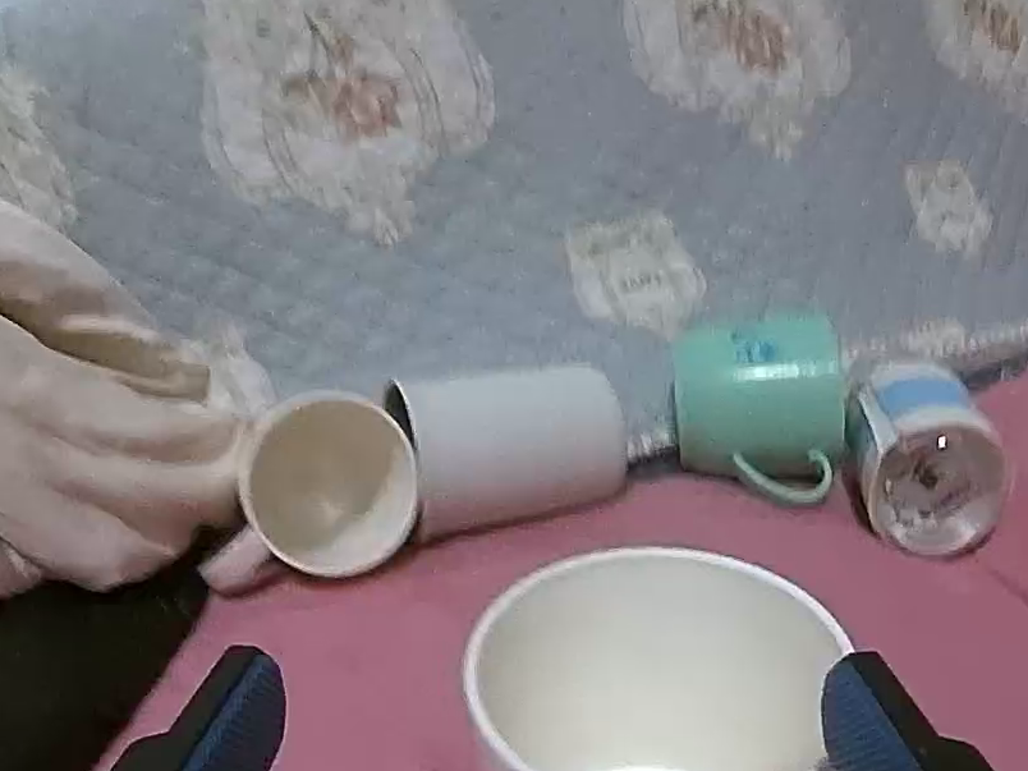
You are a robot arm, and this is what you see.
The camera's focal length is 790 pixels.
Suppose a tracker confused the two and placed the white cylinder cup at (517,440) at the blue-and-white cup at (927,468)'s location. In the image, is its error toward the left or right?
Right.

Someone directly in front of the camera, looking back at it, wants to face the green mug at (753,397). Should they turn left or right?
Left.

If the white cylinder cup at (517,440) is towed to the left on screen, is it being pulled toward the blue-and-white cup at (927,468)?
No.

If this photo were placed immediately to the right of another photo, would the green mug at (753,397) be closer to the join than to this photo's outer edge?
No.

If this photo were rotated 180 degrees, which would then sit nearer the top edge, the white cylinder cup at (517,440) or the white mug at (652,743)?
The white mug.

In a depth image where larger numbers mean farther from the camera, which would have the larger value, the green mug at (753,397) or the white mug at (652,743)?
The green mug.

